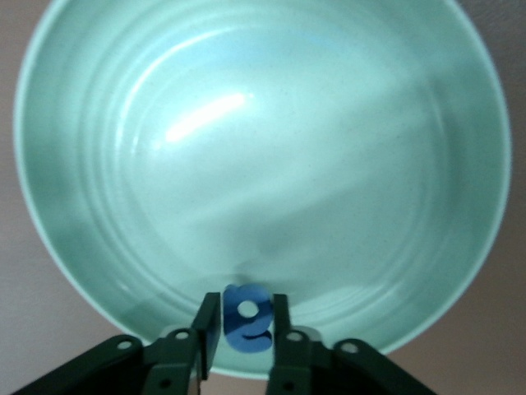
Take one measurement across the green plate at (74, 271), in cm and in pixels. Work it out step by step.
Actual size ≈ 19.6 cm
Edges: (19, 176), (509, 176)
Apparent size = 509 − 19 = 490 px
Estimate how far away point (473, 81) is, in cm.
10.6
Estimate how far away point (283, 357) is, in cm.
10.2
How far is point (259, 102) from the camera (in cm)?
13.9
